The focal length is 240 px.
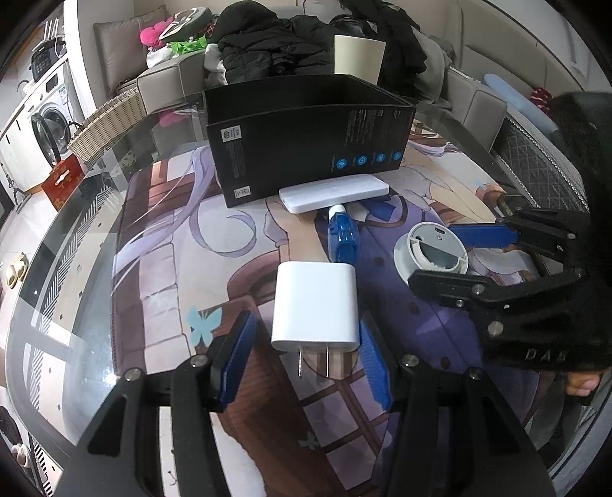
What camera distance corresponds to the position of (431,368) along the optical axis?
6.8 cm

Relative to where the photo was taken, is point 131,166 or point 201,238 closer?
point 201,238

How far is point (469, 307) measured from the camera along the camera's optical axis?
0.308 feet

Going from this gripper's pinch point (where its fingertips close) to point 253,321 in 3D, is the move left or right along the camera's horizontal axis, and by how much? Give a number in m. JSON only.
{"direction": "left", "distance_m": 0.026}

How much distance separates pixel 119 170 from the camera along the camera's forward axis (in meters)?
0.240

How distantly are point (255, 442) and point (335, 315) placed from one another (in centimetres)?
8.0

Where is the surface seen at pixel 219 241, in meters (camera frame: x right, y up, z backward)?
(-0.061, 0.009, -0.162)

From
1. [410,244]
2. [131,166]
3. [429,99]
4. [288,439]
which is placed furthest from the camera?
[429,99]

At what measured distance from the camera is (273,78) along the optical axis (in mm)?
198

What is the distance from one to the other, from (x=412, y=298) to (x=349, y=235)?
0.194ft

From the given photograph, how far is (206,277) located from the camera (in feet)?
0.476

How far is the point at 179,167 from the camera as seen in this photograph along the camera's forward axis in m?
0.221

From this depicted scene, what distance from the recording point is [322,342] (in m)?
0.099

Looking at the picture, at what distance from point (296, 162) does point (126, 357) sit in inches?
7.33

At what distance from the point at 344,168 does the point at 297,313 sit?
0.141m

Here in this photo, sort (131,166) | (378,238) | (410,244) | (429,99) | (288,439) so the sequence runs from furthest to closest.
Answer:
1. (429,99)
2. (131,166)
3. (378,238)
4. (410,244)
5. (288,439)

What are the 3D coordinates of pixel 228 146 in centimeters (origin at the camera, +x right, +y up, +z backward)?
(-5.1, 7.2, -13.9)

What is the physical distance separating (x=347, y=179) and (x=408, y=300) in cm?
11.0

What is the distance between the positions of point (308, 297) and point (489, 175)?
0.324 meters

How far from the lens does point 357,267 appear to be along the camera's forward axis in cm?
15.3

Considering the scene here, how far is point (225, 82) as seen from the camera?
0.662 meters

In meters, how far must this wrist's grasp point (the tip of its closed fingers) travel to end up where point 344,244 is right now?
0.046

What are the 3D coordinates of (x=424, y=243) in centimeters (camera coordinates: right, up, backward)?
(8.3, 0.7, -14.7)

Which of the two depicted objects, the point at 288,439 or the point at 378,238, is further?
the point at 378,238

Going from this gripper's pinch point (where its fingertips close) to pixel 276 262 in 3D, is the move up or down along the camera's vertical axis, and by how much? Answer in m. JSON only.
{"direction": "up", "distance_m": 0.029}

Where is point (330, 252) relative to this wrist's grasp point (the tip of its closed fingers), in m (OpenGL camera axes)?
(0.016, 0.036, -0.012)

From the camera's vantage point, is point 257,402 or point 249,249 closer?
point 257,402
